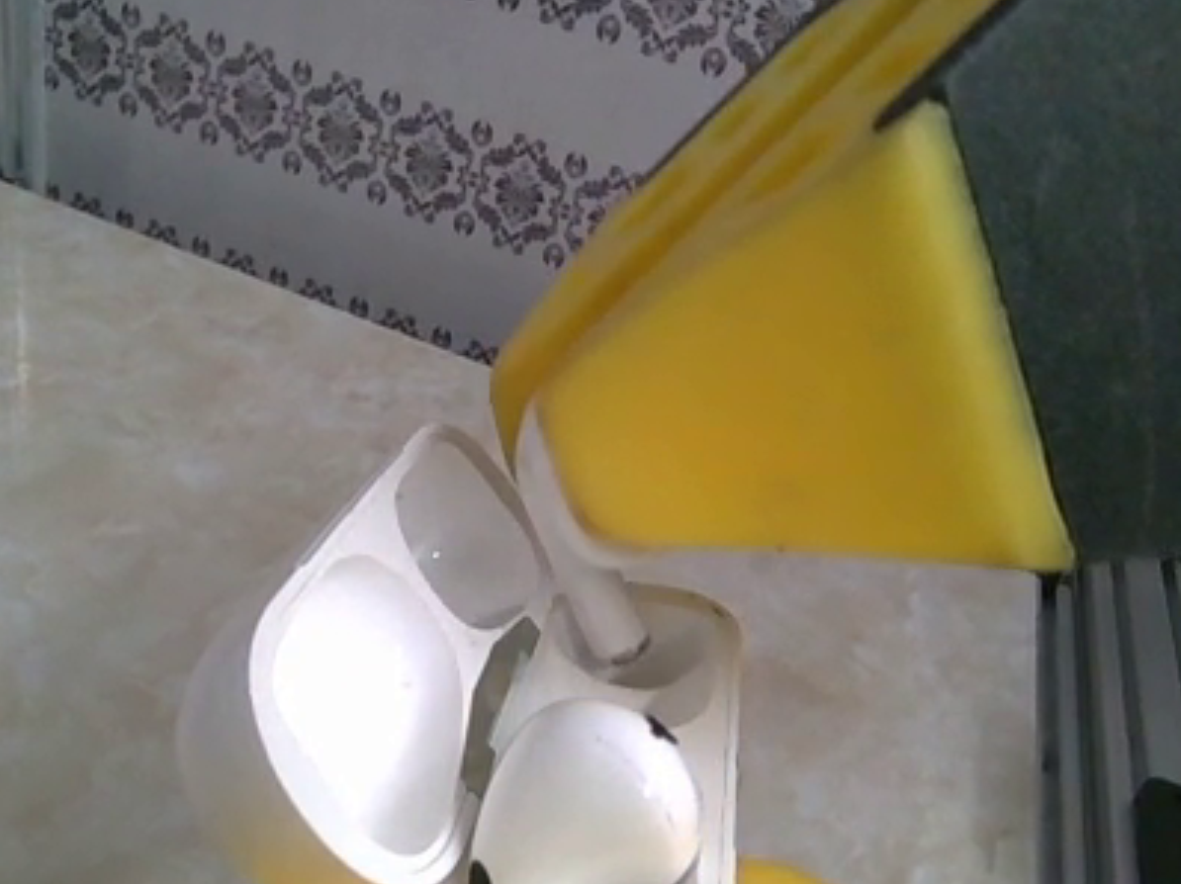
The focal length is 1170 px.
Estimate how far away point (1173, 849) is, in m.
0.448
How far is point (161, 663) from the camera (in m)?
0.419
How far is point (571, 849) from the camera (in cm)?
7.5
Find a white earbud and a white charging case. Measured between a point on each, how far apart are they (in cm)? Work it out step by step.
White earbud: at (586, 811), depth ≈ 7.5 cm
White charging case: at (363, 692), depth ≈ 8.4 cm
Offset in the image plane ≈ 1.7 cm
Depth offset = 8.4 - 7.5 = 0.9 cm
Total distance = √(offset in the image plane² + depth offset²) = √(1.7² + 0.9²) = 1.9 cm
